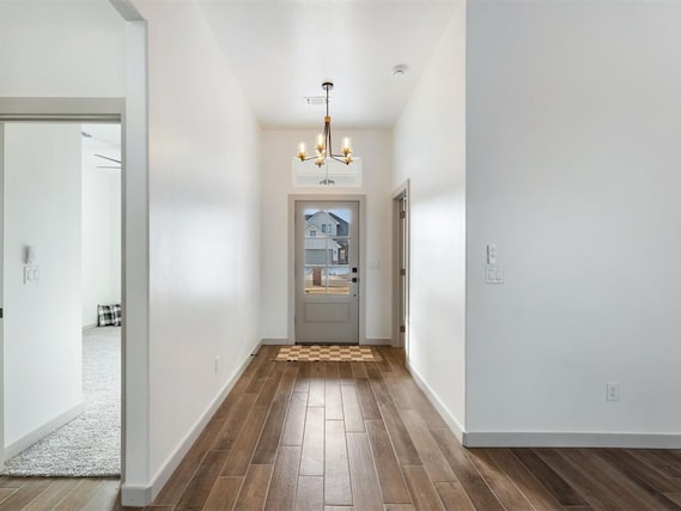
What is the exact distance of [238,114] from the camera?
3.94 m

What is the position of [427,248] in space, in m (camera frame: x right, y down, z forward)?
(0.78, -0.06, 3.55)

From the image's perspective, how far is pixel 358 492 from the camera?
203 cm

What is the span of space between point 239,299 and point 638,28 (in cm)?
382

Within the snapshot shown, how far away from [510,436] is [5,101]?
359 cm

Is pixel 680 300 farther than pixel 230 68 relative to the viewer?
No

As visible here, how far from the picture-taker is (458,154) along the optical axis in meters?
2.72

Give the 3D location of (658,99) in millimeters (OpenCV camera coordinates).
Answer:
(2055, -1006, 2627)

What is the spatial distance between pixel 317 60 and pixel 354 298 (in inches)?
122

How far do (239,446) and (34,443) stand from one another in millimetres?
1360

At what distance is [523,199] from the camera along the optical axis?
2595 millimetres

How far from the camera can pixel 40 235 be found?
258 cm

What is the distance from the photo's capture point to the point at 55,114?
6.91 feet

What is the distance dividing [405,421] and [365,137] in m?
3.77

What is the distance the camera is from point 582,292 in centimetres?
261

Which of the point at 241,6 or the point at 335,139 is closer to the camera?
the point at 241,6

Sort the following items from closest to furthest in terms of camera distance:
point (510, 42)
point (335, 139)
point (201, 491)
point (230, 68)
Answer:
point (201, 491) < point (510, 42) < point (230, 68) < point (335, 139)

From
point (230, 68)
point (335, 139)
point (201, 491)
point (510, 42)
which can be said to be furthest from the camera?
point (335, 139)

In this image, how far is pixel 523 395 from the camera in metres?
2.59

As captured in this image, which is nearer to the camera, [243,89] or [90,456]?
[90,456]

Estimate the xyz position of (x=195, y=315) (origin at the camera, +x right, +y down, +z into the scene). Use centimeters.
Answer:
(-99, 41, 264)

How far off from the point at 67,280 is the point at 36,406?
0.87 metres

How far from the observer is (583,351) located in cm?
261
